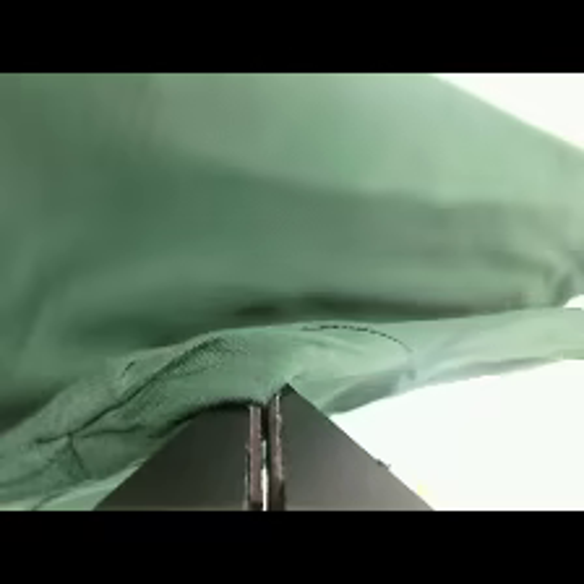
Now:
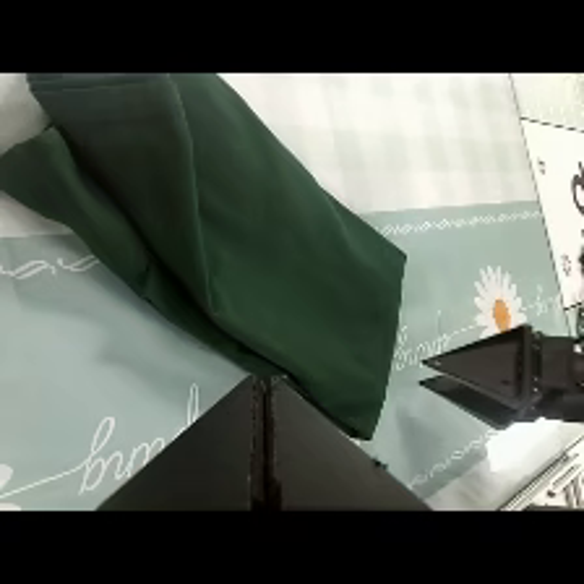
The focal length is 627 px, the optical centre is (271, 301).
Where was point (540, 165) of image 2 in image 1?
out of view
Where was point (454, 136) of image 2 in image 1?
out of view
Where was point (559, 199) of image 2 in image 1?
out of view
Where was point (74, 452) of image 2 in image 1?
out of view
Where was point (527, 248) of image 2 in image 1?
out of view
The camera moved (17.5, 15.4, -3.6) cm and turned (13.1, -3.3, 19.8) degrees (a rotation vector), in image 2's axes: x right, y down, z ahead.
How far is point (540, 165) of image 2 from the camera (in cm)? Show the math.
Match in image 1: out of view, so can't triangulate
Estimated depth ≈ 89.0 cm
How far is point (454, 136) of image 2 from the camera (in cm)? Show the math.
Match in image 1: out of view, so can't triangulate
Estimated depth ≈ 72.8 cm
